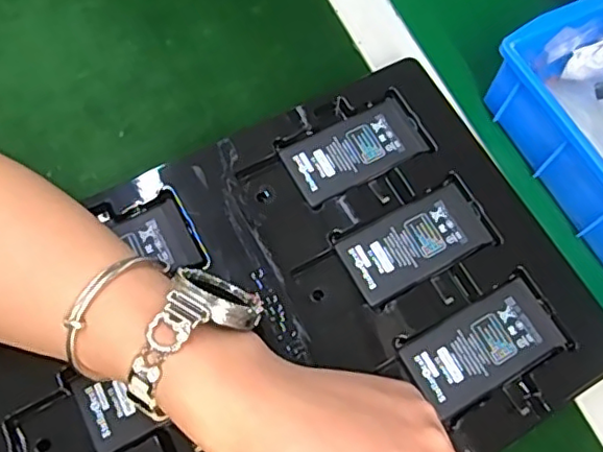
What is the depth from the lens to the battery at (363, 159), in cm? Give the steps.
Edges: (293, 181), (415, 121)
Real size parallel to the image plane ~ 8.5 cm
Size in pixels = sqrt((415 - 293)**2 + (181 - 121)**2) = 136 px
Focal length ~ 620 px
Depth = focal length * real size / size in pixels = 620 * 8.5 / 136 = 38.8 cm
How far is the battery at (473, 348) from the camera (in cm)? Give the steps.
Edges: (419, 388), (546, 307)
Real size parallel to the image plane ~ 8.3 cm
Size in pixels = sqrt((546 - 419)**2 + (388 - 307)**2) = 151 px
Depth = focal length * real size / size in pixels = 620 * 8.3 / 151 = 34.1 cm
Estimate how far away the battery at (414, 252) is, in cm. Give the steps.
Edges: (351, 278), (475, 208)
Real size parallel to the image plane ~ 8.4 cm
Size in pixels = sqrt((475 - 351)**2 + (278 - 208)**2) = 142 px
Depth = focal length * real size / size in pixels = 620 * 8.4 / 142 = 36.7 cm
